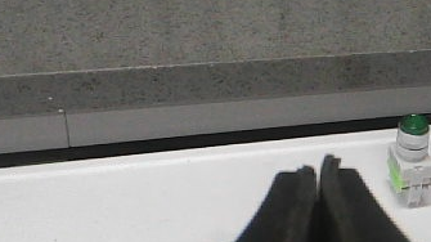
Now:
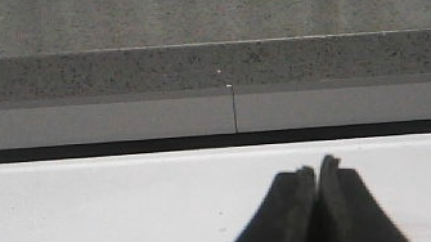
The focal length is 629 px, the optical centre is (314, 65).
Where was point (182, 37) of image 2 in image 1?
[10, 65]
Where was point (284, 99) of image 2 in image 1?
[117, 119]
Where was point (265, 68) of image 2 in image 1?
[98, 95]
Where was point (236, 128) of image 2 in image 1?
[68, 142]
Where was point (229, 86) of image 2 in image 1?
[61, 111]
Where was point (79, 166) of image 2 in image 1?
out of view
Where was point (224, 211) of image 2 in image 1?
[59, 238]
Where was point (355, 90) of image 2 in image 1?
[185, 110]
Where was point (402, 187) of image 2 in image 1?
[224, 204]
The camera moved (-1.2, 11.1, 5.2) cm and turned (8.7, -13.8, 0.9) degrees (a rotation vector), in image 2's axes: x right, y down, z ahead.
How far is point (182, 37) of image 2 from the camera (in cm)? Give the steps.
In image 1: (10, 65)
Lens distortion: small
Corrected for the turn = (10, 65) rotated by (-8.7, 13.8, -0.9) degrees = (179, 161)
Disparity in y = 161 − 37 = 124 px
Pixels from centre = 161 − 65 = 96 px
Depth = (focal length × move down − pixels from centre × move ahead) ÷ disparity = (629 × 11.1 − 96 × 5.2) ÷ 124 = (6981.9 − 499.2) ÷ 124 = 6482.7 ÷ 124 = 52.3 cm
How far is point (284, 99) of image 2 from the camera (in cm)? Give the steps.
In image 1: (117, 119)
Lens distortion: small
Corrected for the turn = (117, 119) rotated by (-8.7, 13.8, -0.9) degrees = (274, 215)
Disparity in y = 215 − 99 = 116 px
Pixels from centre = 215 − 65 = 150 px
Depth = (focal length × move down − pixels from centre × move ahead) ÷ disparity = (629 × 11.1 − 150 × 5.2) ÷ 116 = (6981.9 − 780) ÷ 116 = 6201.9 ÷ 116 = 53.5 cm
